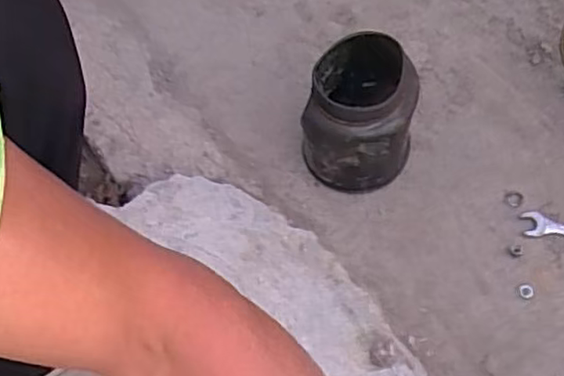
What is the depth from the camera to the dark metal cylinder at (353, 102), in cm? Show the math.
Edge pixels: (360, 31), (360, 193)
Physical size across the line of sight: about 19.4 cm
Size in pixels = 193 - 31 = 162 px
Focal length: about 610 px
Distance = focal length * physical size / size in pixels = 610 * 19.4 / 162 = 73.0 cm
